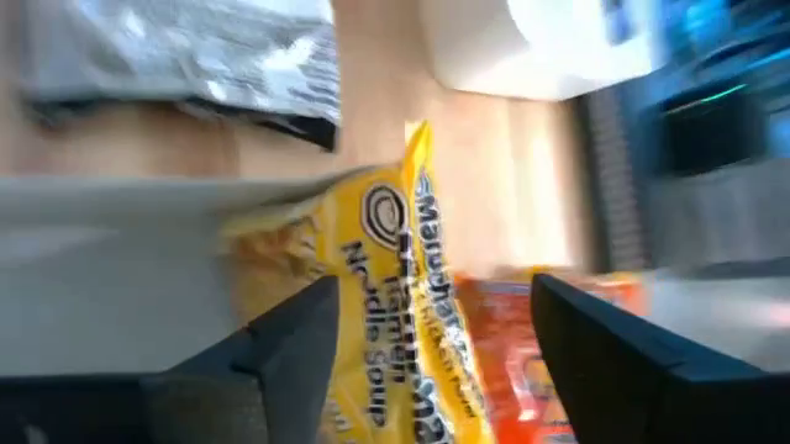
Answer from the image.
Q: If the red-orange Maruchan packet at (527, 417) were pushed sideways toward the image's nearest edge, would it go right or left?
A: Right.
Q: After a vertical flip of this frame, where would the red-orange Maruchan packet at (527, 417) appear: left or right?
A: Right.
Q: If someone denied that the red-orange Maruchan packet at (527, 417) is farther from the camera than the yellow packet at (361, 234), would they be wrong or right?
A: Wrong.
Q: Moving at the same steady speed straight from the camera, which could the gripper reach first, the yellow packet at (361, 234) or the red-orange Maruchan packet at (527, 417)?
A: The yellow packet.
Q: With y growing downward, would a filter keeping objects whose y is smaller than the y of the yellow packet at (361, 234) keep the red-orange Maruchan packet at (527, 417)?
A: No.
